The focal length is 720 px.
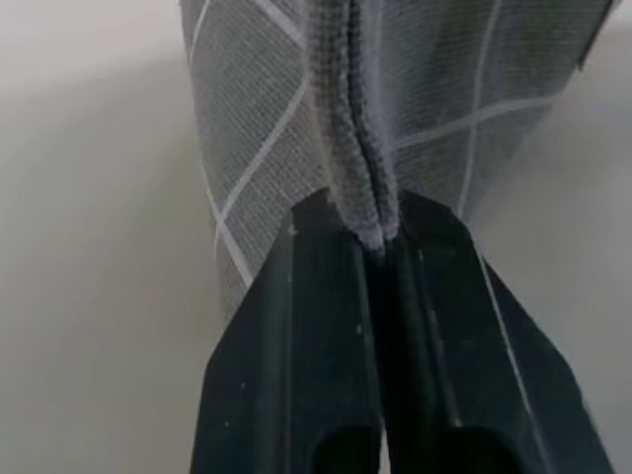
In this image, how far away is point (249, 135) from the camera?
117 mm

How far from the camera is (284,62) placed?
0.355 ft

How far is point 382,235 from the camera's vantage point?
7.5 cm

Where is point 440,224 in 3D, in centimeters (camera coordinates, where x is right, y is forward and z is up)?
(1.3, 7.5, 0.1)

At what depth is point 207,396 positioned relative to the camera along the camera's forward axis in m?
0.065

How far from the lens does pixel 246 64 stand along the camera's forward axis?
0.118 metres

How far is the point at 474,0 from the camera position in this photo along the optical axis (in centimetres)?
10.5

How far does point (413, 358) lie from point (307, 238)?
16 millimetres

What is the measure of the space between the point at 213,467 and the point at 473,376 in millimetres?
23

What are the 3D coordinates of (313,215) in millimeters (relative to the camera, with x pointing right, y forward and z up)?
(-1, 77, 2)

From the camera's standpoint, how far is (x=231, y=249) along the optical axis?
0.405 feet

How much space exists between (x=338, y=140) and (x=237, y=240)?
5.2cm

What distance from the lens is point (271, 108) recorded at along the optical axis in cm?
11.1

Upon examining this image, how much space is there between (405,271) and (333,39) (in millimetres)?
23

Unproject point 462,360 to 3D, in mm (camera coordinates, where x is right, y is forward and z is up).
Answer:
(13, 64, -11)

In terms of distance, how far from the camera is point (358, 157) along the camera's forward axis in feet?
0.238
